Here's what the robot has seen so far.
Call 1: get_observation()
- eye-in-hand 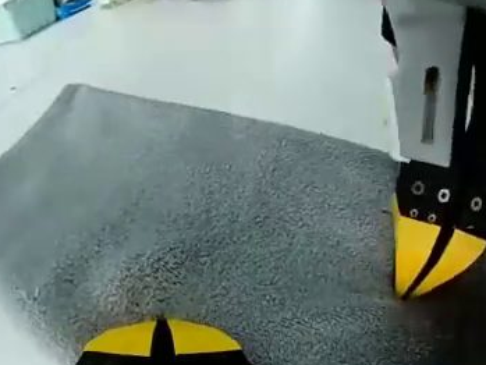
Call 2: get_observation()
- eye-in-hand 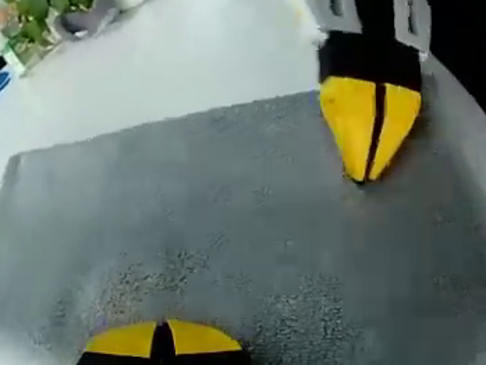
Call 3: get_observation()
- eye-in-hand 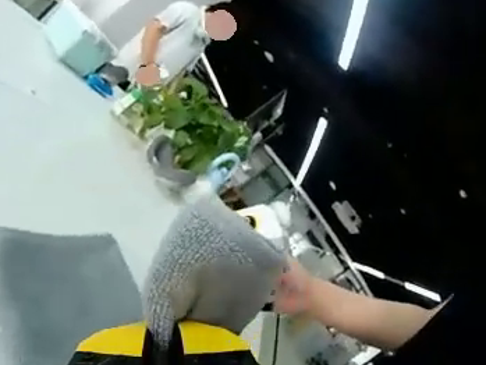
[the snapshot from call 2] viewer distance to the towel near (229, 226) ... 15.2 cm
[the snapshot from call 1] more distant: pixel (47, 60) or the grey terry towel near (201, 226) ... Pixel (47, 60)
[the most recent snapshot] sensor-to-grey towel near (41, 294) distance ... 16.1 cm
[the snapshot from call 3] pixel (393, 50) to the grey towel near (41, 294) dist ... 292.4 cm
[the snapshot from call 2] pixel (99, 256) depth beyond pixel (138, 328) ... 6.4 cm
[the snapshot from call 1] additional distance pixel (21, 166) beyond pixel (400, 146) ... 8.4 cm
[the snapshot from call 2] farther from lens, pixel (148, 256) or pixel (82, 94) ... Pixel (82, 94)
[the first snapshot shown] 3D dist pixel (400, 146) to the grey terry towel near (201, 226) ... 10.4 cm
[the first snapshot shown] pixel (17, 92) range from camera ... 29.4 cm
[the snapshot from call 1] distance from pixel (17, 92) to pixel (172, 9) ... 33.0 cm
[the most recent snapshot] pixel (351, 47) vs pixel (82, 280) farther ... Pixel (351, 47)
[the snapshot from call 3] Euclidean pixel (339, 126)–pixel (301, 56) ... 112.6 cm
